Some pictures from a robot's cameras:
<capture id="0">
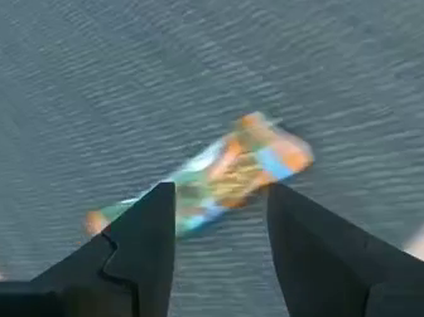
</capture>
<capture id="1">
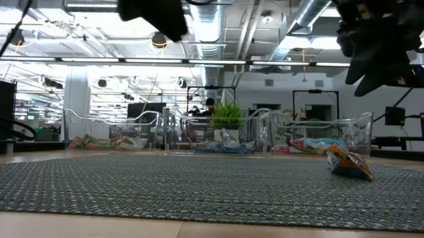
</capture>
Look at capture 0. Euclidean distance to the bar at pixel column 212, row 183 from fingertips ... 0.11m
